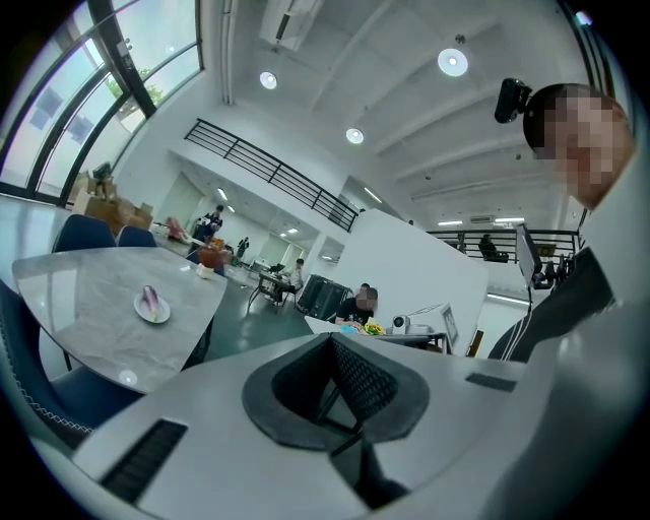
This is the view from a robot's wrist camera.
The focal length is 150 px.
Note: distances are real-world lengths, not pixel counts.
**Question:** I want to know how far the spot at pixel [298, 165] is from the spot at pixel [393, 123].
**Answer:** 11 feet

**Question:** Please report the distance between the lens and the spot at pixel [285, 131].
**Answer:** 14 feet

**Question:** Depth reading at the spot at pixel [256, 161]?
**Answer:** 13 feet

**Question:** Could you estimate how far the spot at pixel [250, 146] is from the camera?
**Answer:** 12 feet

